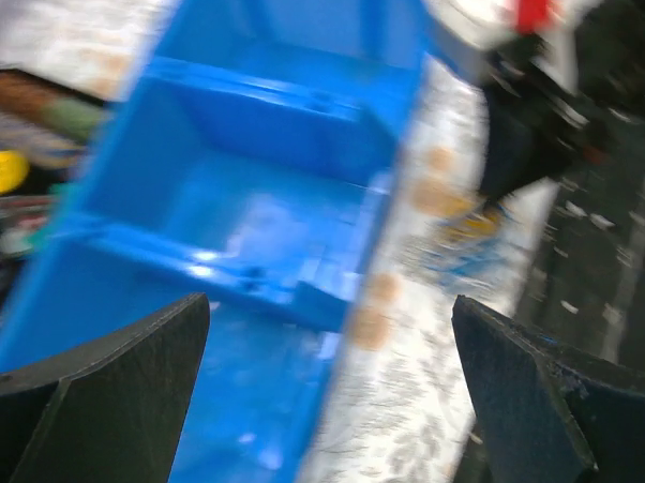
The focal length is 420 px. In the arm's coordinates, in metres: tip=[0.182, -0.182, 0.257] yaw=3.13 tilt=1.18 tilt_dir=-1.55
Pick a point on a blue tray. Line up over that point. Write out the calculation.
Blue tray: at (239, 182)
Spot straight below the gripper: (352, 354)
Offset right in the picture ≈ -0.117 m
Offset up in the picture ≈ 0.176 m
Picture right, in the arm's axes = (cos(yaw), sin(yaw)) = (cos(3.13), sin(3.13)) = (-1.000, 0.012)
Picture up, in the arm's axes = (-sin(yaw), cos(yaw)) = (-0.012, -1.000)
Move = offset right × picture right + offset up × picture up = -0.117 × (-1.000, 0.012) + 0.176 × (-0.012, -1.000) = (0.115, -0.177) m
Goal = tip + move = (0.182, -0.182) + (0.115, -0.177) = (0.297, -0.359) m
Length of the move = √(0.115² + (-0.177)²) = 0.211 m
Already lined up (within 0.02 m)? 0.211 ≥ 0.02, so no
